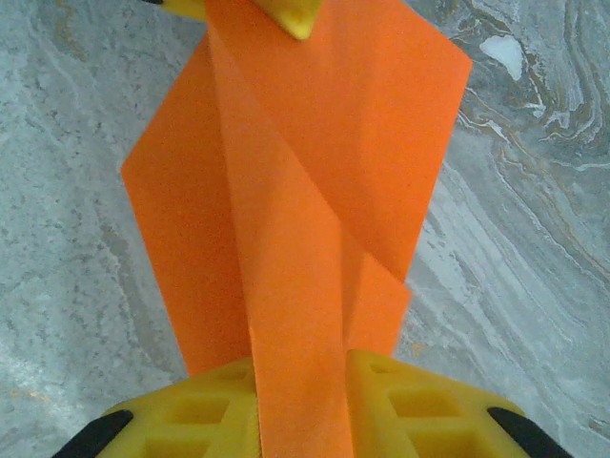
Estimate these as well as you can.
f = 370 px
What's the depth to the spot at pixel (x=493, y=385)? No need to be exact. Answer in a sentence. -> I'd say 122 millimeters.
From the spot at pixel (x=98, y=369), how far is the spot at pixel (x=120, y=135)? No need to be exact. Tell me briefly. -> roughly 72 millimeters
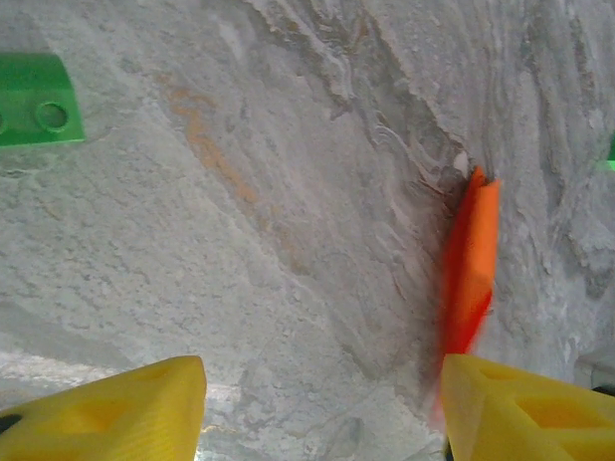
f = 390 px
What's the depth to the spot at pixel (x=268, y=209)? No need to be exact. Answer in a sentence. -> I'd say 204 millimeters.
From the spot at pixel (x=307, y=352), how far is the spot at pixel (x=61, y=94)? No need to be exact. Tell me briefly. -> roughly 177 millimeters
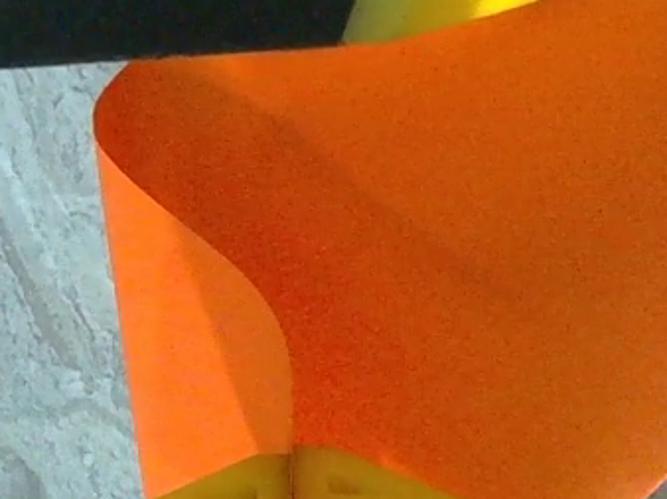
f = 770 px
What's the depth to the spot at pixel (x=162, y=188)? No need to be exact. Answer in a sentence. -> I'd say 124 millimeters.
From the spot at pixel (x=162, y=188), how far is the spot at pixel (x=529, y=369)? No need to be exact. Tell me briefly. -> roughly 63 millimeters
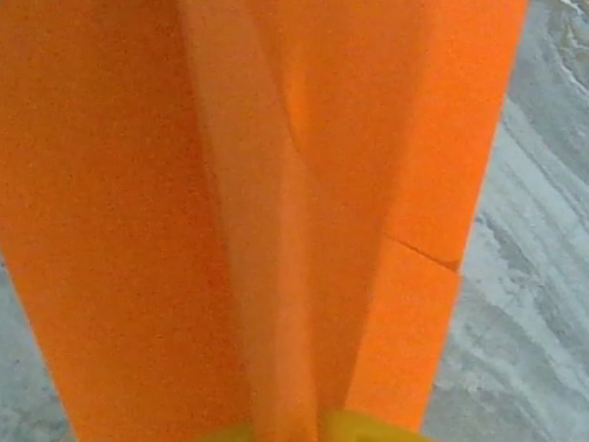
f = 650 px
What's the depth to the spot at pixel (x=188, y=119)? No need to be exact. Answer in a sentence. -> I'd say 117 millimeters.
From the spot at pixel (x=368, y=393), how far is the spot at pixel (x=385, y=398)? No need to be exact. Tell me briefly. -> roughly 3 millimeters
